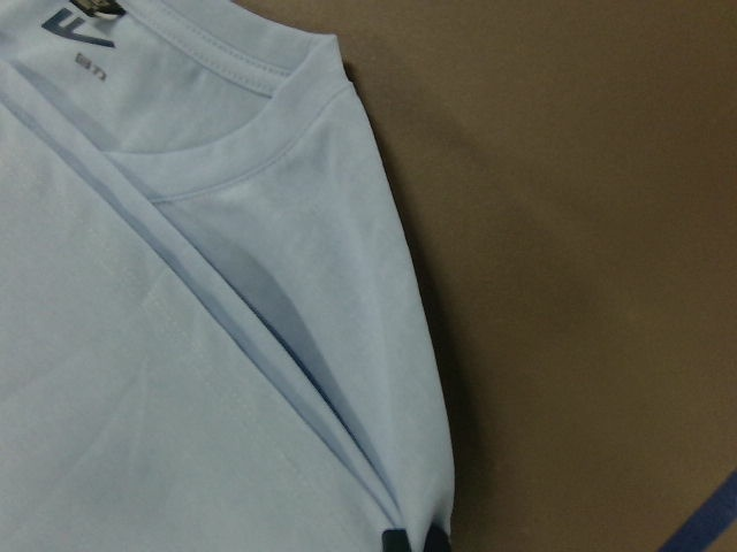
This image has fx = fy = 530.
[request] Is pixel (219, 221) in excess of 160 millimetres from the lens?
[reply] Yes.
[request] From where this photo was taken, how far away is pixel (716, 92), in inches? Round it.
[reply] 7 inches.
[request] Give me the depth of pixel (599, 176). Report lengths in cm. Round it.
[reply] 17 centimetres.
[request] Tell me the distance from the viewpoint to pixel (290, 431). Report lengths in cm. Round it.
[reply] 19 centimetres.
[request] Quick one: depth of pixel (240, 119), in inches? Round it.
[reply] 8 inches.
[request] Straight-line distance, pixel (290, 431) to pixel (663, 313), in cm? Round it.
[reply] 13 centimetres.
